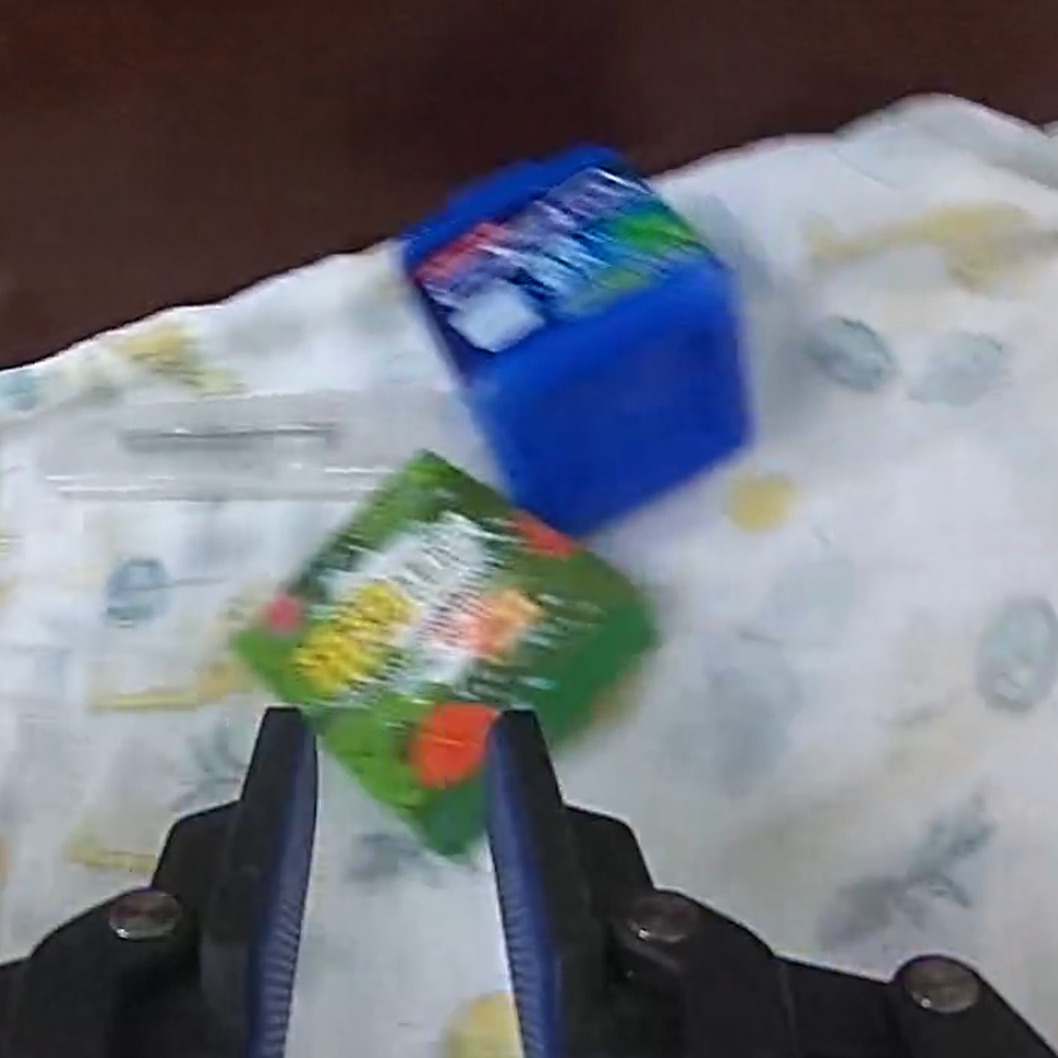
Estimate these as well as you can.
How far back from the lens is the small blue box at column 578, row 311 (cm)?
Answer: The camera is 14.0 cm from the small blue box at column 578, row 311.
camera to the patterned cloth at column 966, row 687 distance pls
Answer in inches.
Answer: Approximately 5.3 in.
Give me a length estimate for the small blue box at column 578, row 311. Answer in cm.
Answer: Looks like 6.6 cm.
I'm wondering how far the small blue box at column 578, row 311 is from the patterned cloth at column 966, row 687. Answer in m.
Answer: About 0.092 m apart.
